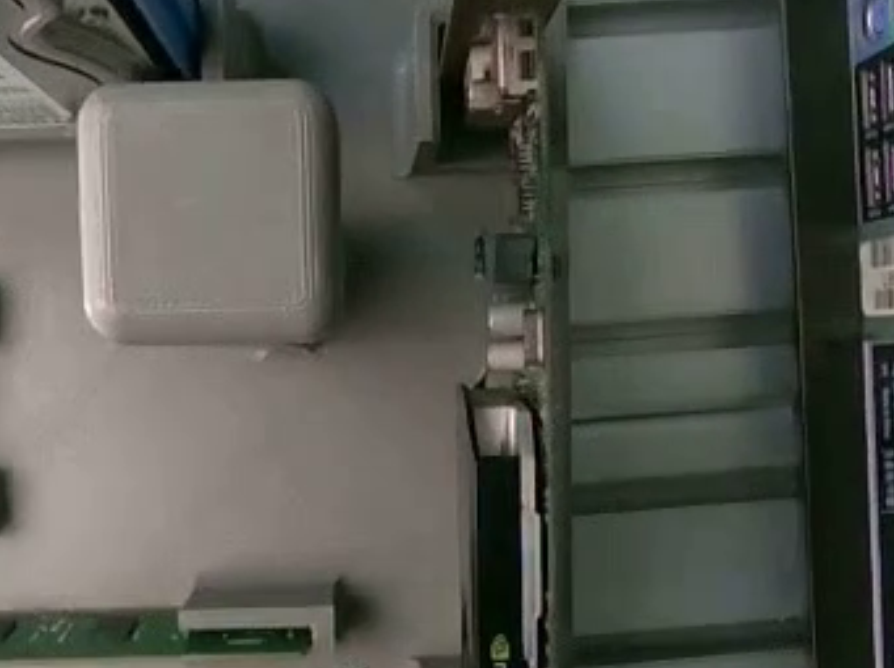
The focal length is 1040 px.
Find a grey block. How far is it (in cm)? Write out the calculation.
Position in the image: (205, 208)
Edge pixels: (205, 81), (213, 343)
Size in the image = sqrt((213 - 205)^2 + (343 - 81)^2) = 262 px
Real size: about 2.9 cm
Distance = focal length * real size / size in the image = 1040 * 2.9 / 262 = 11.5 cm
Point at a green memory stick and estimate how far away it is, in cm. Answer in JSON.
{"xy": [38, 635], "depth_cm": 24.1}
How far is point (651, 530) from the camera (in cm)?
26.5
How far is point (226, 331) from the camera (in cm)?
11.7
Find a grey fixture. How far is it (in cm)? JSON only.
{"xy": [205, 457], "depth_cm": 25.6}
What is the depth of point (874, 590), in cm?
25.1
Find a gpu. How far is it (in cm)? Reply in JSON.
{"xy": [507, 561], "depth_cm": 18.4}
